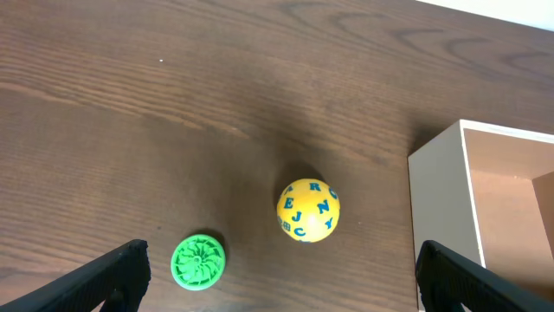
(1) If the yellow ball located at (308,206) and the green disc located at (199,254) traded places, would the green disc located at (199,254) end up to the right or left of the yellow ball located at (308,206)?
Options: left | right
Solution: right
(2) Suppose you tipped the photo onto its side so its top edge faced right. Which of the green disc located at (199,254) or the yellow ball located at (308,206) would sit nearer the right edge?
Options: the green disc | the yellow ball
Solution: the yellow ball
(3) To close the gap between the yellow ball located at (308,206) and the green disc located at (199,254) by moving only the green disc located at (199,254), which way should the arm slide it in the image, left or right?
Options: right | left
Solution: right
